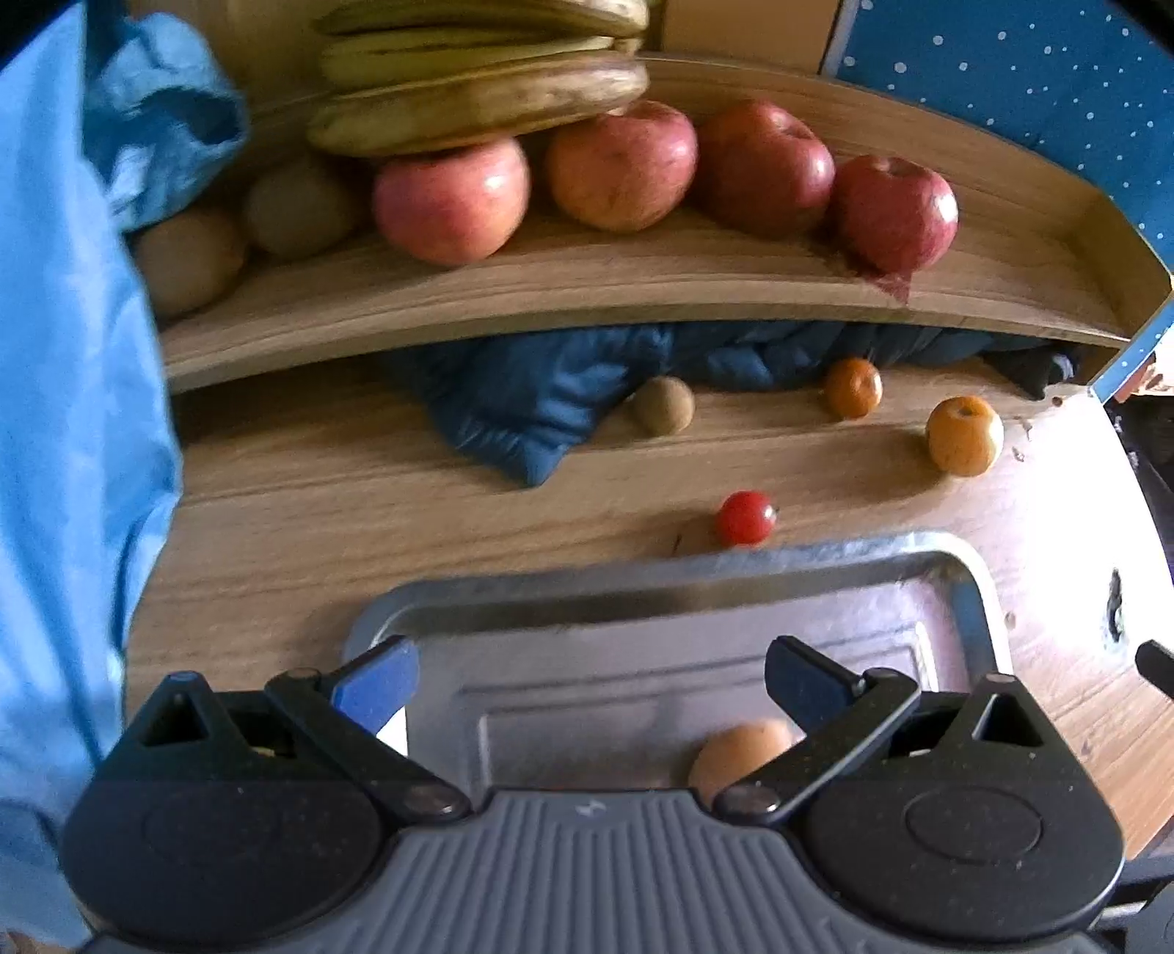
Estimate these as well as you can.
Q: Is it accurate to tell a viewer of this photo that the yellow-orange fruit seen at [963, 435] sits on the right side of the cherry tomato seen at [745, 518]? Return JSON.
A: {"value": "yes"}
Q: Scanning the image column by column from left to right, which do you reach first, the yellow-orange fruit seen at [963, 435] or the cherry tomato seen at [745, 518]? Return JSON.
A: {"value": "the cherry tomato"}
